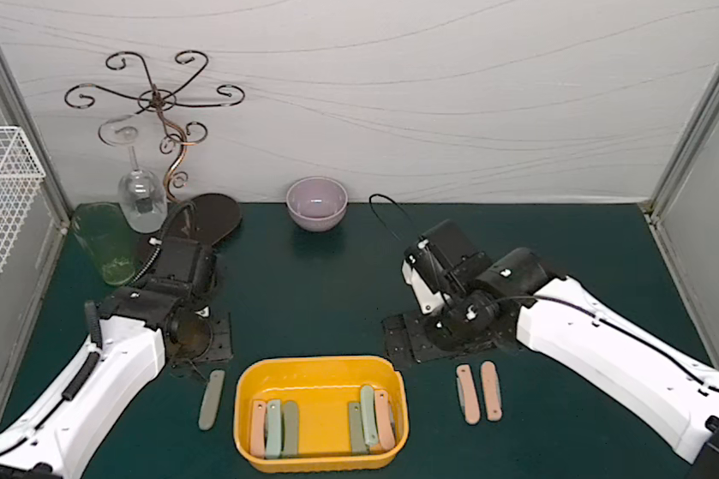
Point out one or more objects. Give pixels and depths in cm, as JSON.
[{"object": "lilac ceramic bowl", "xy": [314, 205], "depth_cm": 120.7}, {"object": "bronze scroll cup stand", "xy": [198, 220], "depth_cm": 119.4}]
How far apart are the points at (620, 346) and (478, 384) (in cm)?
47.9
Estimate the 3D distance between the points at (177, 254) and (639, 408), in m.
0.477
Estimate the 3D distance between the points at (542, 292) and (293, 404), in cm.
50.4
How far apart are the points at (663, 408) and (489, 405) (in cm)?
48.1
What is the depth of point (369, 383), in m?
0.984
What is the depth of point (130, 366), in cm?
55.1
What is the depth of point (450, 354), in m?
0.749
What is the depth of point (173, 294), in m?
0.639
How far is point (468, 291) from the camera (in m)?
0.613
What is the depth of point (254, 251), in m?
1.227
